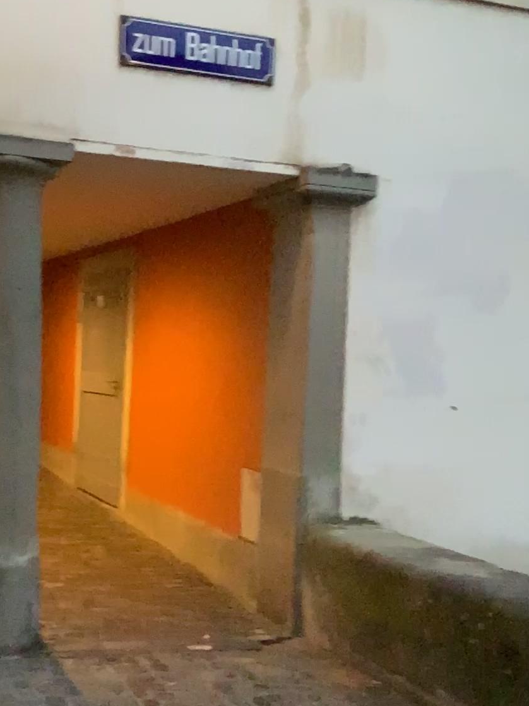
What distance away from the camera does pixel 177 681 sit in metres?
4.09

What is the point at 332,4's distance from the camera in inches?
195

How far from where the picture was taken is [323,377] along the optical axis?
498cm

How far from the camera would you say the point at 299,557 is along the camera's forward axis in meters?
4.76

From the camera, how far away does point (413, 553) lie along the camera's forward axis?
4.33 m

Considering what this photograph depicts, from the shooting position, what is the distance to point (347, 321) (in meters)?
4.97

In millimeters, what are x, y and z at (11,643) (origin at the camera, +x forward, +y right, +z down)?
(4268, -1101, 1263)

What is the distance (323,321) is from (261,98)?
1.10 m

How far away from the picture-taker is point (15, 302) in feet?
14.2

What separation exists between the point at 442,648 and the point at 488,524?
2.41ft

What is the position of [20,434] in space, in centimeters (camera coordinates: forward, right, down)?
(431, -106, 36)

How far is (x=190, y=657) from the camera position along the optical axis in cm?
438

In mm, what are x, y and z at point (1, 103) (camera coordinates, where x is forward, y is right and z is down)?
(4232, -1117, -1062)

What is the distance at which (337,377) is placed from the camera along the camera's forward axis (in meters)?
4.99
